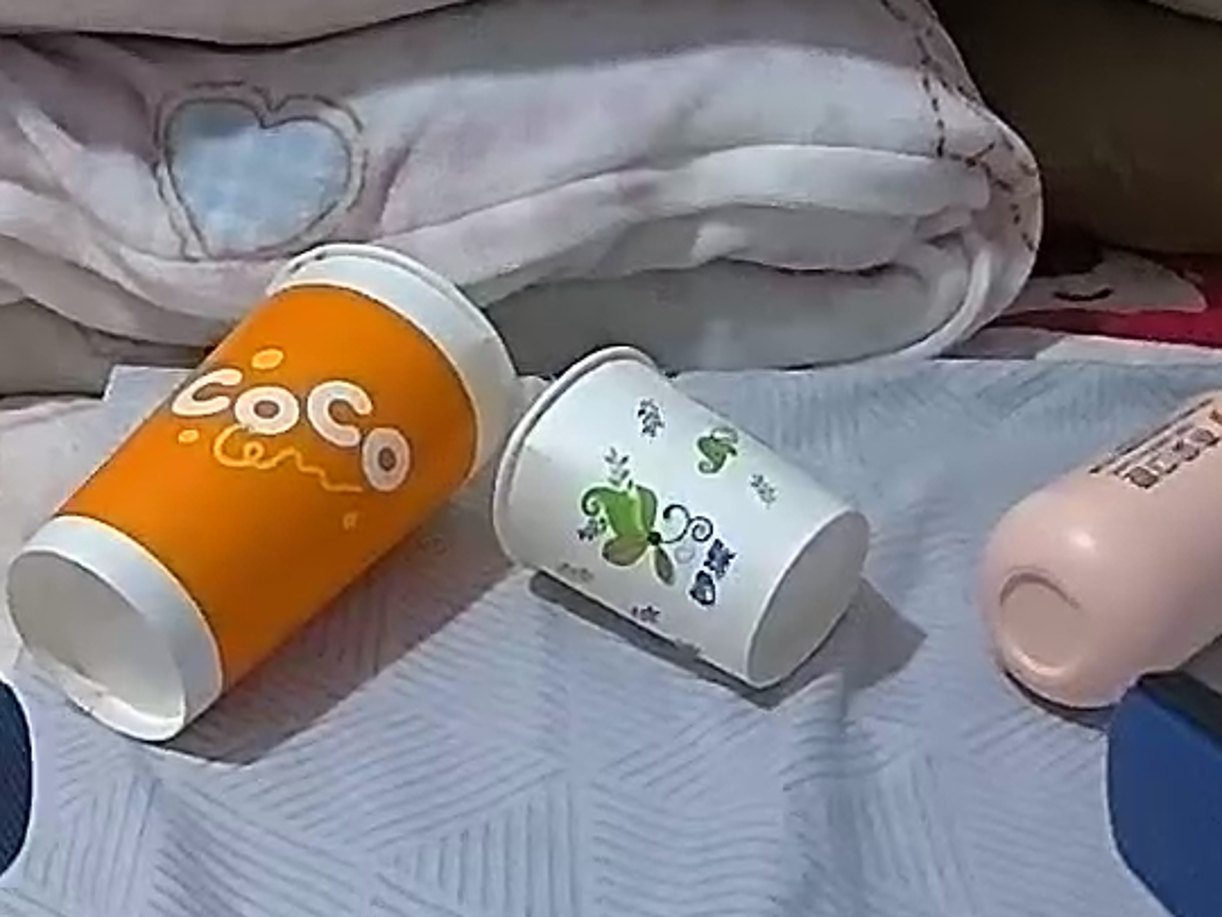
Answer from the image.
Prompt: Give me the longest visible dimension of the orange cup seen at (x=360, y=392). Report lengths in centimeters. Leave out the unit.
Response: 15.0

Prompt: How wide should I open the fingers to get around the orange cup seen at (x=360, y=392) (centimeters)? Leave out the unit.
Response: 6.6

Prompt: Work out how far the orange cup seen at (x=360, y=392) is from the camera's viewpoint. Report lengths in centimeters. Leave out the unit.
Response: 43.7

